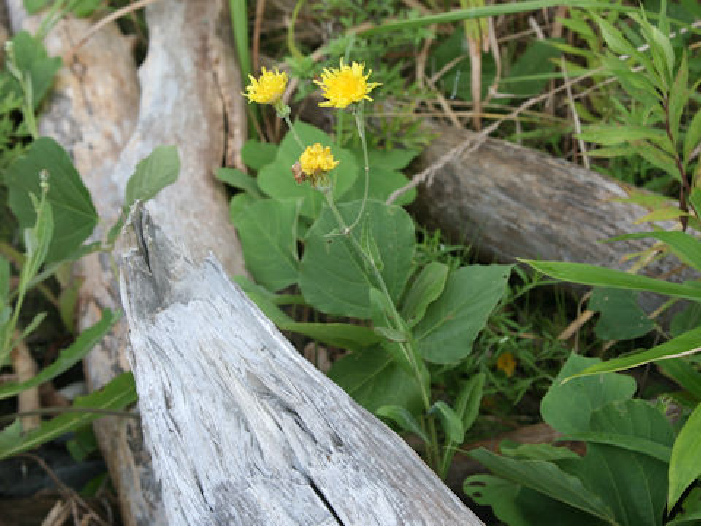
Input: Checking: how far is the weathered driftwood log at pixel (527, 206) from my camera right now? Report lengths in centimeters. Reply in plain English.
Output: The weathered driftwood log at pixel (527, 206) is at a depth of 73.7 centimeters.
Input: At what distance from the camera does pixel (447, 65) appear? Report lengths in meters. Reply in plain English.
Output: The estimated depth of pixel (447, 65) from the camera is 0.860 meters.
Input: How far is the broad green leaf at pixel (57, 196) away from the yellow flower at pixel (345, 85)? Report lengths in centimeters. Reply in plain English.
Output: The segment joining the broad green leaf at pixel (57, 196) and the yellow flower at pixel (345, 85) has a length of 26.4 centimeters.
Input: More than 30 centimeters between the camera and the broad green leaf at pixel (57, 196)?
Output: yes
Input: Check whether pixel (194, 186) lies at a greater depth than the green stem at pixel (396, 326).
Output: yes
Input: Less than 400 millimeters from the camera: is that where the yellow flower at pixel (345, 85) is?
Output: no
